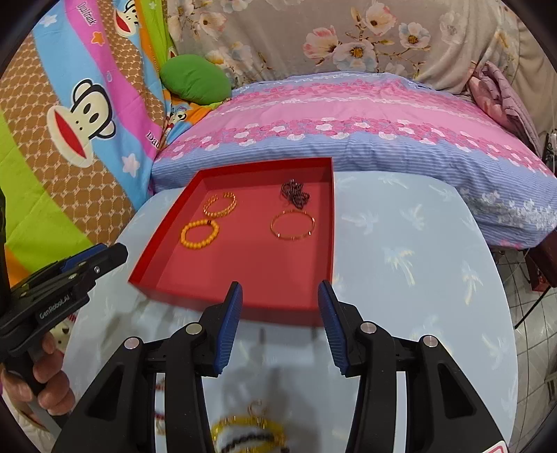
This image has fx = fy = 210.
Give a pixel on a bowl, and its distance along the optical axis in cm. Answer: Not found
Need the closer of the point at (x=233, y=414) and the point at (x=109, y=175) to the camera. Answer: point at (x=233, y=414)
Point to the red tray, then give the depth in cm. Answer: (x=163, y=244), 29 cm
